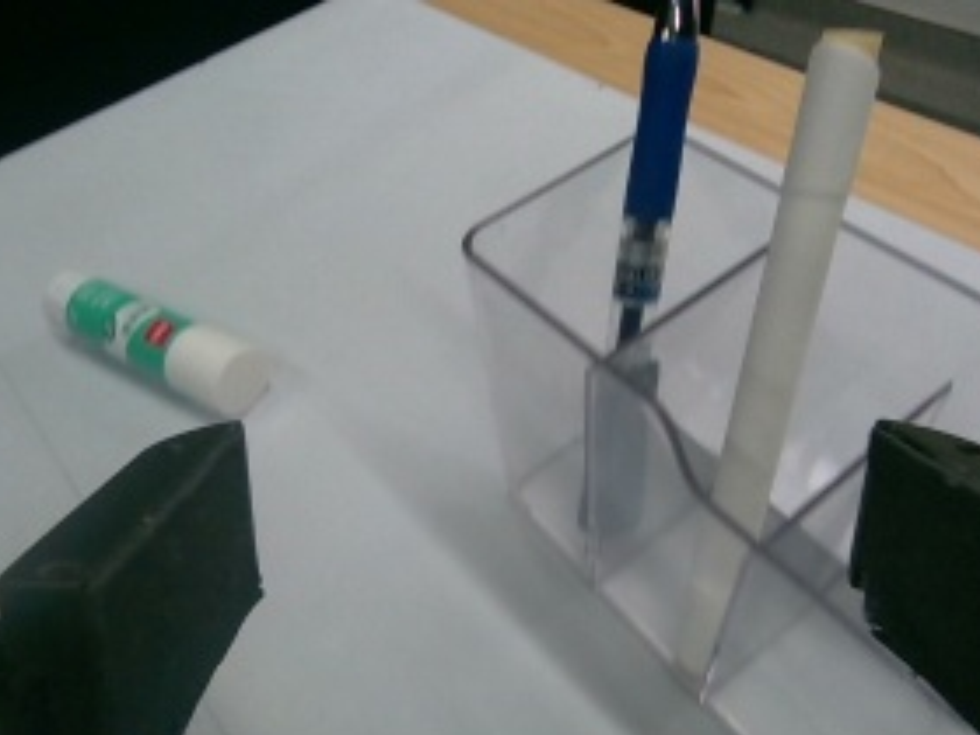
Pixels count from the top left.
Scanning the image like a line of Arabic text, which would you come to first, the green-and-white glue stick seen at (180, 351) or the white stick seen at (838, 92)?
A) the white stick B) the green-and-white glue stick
A) the white stick
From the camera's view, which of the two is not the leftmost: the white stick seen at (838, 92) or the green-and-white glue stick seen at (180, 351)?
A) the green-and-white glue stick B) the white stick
B) the white stick
